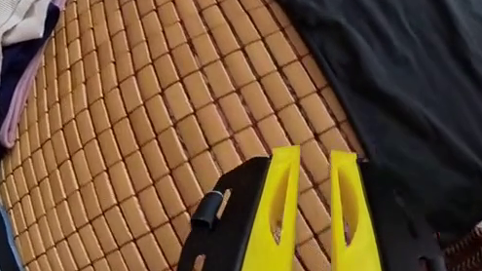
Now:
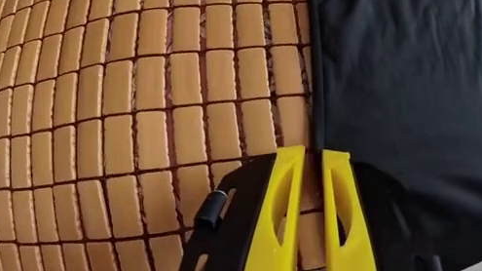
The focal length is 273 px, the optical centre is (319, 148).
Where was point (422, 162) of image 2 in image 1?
[438, 136]
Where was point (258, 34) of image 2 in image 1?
[285, 94]
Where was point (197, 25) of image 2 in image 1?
[239, 107]
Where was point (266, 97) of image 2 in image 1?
[312, 138]
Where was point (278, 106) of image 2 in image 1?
[322, 141]
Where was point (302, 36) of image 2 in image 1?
[316, 82]
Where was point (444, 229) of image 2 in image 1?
[474, 178]
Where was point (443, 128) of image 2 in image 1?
[445, 103]
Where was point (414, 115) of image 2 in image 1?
[419, 104]
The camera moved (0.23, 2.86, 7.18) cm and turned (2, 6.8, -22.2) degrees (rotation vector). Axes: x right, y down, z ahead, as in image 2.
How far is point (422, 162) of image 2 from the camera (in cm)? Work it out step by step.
Match in image 1: (438, 136)
Lens distortion: too large to triangulate
Estimated depth: about 21.8 cm
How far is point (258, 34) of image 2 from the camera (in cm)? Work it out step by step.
Match in image 1: (285, 94)
Lens distortion: too large to triangulate
Estimated depth: about 19.8 cm
